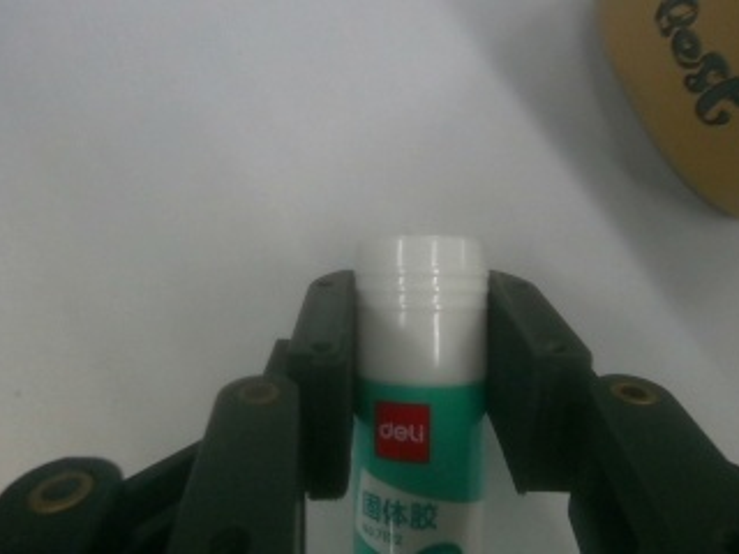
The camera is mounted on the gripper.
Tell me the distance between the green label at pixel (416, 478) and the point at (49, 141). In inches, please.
About 5.0 inches apart.
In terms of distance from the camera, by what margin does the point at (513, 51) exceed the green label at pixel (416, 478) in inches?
The point at (513, 51) is 2.2 inches farther back.
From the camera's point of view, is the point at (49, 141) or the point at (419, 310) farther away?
I'd go with the point at (49, 141).
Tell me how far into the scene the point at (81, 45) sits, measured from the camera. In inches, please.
Approximately 5.4 inches.
